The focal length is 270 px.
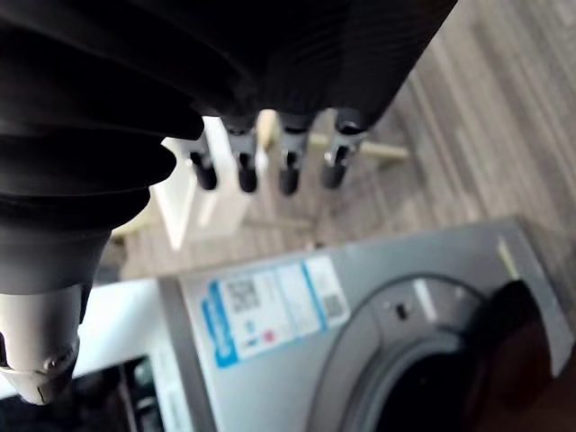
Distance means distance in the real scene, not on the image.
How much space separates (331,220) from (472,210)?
0.459 metres

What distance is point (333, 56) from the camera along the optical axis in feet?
0.209

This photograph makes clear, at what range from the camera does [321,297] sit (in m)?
0.267

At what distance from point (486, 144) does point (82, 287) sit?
764 mm

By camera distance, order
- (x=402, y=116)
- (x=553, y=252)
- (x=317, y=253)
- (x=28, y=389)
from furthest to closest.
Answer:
(x=402, y=116) → (x=553, y=252) → (x=317, y=253) → (x=28, y=389)

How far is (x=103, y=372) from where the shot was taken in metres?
0.179

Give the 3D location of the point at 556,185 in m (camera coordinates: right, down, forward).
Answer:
(0.535, -0.080, 0.518)

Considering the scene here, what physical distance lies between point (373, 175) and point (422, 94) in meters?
0.245

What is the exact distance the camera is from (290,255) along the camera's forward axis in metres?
0.275

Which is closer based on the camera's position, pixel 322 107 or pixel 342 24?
pixel 342 24

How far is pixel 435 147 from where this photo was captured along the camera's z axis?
2.287 ft

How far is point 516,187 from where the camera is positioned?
571mm

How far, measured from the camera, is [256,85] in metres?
0.061

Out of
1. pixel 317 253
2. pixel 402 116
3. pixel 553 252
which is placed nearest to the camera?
pixel 317 253

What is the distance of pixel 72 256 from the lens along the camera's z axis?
8.0 centimetres

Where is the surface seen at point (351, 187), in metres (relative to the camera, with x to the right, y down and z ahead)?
(0.241, -0.134, 0.923)

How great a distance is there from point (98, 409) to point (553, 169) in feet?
2.520

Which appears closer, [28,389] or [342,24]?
[342,24]

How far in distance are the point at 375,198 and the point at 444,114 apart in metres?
0.282

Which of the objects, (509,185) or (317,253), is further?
(509,185)

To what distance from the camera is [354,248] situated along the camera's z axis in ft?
1.020

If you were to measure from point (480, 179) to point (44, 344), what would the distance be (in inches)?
30.46

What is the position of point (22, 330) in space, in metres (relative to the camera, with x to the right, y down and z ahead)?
(-0.095, 0.038, 0.098)
